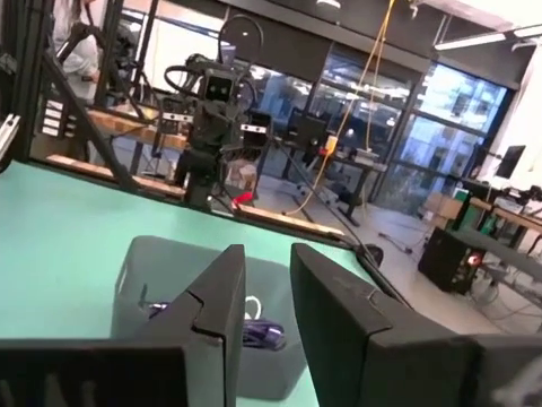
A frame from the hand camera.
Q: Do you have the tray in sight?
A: Yep
